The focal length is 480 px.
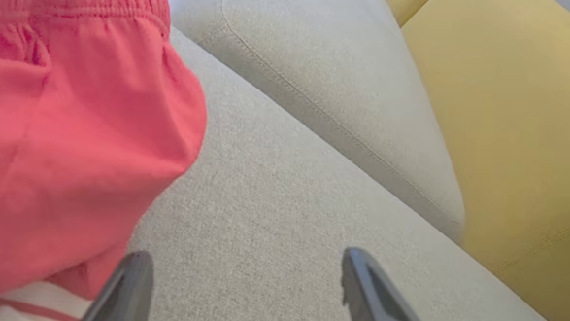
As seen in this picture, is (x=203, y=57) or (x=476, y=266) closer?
(x=203, y=57)

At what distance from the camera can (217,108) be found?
1.238 ft

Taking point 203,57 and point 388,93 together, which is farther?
point 388,93

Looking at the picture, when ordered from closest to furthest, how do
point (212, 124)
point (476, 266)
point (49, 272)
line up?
1. point (49, 272)
2. point (212, 124)
3. point (476, 266)

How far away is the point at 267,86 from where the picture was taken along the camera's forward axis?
652mm

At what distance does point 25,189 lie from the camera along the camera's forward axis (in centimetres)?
12.7

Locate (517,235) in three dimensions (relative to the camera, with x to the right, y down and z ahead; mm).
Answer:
(379, 124, 796)

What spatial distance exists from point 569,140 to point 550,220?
0.156 meters

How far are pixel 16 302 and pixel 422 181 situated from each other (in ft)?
2.253

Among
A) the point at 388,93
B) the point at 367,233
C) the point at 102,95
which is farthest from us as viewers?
the point at 388,93

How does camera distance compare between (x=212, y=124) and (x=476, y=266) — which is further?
(x=476, y=266)

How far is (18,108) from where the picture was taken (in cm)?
14.5

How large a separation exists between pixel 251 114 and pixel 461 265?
11.62 inches

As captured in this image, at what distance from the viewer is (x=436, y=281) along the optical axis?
440mm

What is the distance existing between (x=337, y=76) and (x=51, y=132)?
617mm

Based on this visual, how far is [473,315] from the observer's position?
17.69 inches

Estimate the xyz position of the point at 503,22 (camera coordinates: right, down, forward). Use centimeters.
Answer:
(53.0, -33.1, 124.6)

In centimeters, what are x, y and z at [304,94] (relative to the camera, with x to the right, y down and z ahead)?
(2.6, -8.8, 67.0)

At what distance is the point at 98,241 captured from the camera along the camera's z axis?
6.16 inches

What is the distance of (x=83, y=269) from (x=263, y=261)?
0.140 meters

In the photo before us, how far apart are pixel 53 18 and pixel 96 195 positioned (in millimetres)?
75

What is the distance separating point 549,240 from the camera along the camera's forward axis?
766 millimetres

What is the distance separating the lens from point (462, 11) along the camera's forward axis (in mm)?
1440
